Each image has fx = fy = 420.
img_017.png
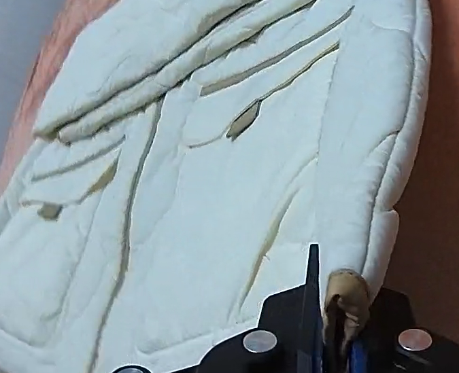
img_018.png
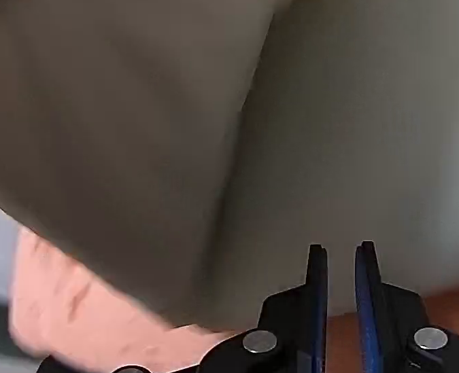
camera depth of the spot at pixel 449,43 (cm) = 15.9
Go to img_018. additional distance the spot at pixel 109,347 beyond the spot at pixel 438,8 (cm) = 17.0
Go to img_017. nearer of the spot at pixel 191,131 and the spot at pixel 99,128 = spot at pixel 191,131
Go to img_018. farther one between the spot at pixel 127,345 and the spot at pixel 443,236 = spot at pixel 127,345
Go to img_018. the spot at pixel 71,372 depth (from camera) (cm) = 38.3
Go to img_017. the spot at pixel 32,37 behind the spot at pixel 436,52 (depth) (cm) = 133.5
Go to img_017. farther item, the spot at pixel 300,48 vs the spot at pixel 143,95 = spot at pixel 143,95
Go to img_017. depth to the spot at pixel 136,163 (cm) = 33.7
